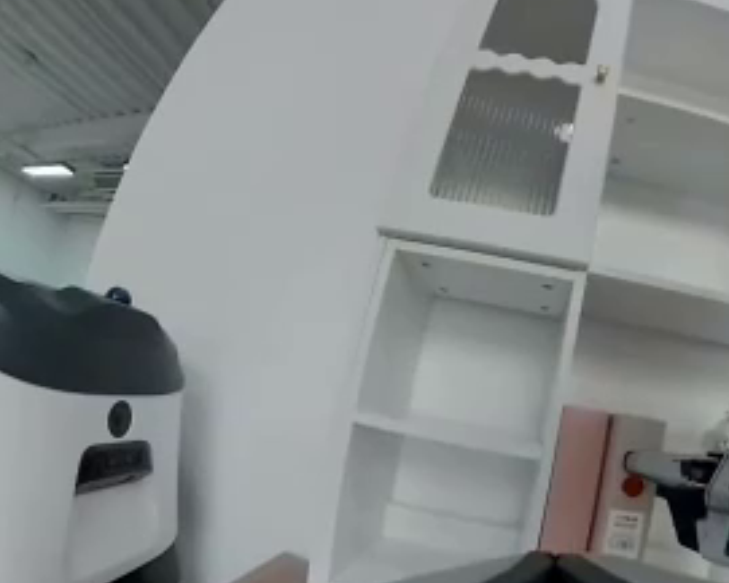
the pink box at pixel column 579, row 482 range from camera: 0.40 meters
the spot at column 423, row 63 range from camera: 1.01 meters
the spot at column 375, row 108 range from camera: 1.01 meters
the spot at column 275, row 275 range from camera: 0.98 meters
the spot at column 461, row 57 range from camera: 0.65 meters
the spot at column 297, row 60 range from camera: 1.19 meters
